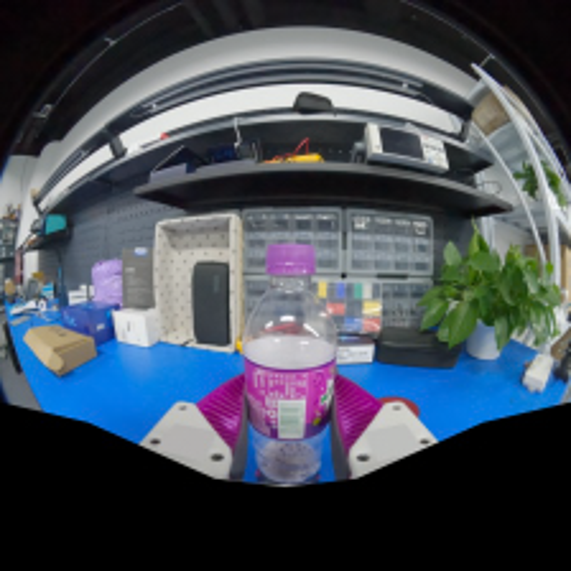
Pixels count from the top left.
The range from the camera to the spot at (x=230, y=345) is 0.55 m.
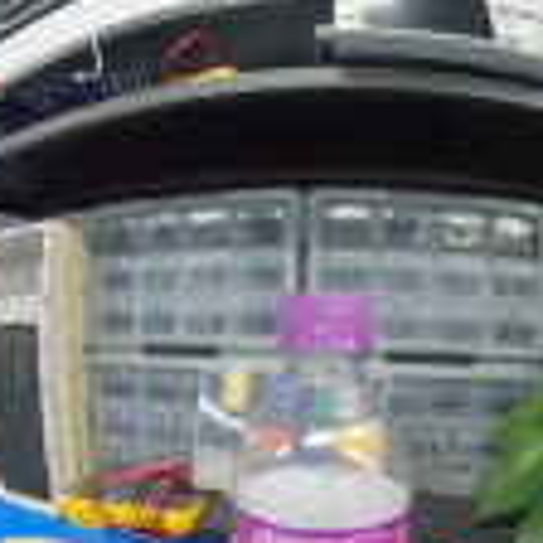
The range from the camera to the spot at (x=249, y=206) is 0.48 m.
